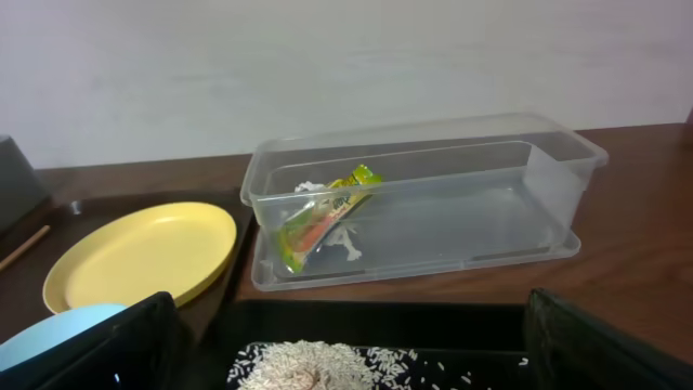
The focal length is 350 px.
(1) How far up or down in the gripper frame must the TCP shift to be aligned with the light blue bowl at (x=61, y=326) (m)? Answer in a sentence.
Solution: The up/down offset of the light blue bowl from the tool axis, in the gripper's own frame, is 0.127 metres down.
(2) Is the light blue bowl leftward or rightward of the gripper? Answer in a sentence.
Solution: From the hand's current position, the light blue bowl is to the left.
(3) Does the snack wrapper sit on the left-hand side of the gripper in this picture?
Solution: Yes.
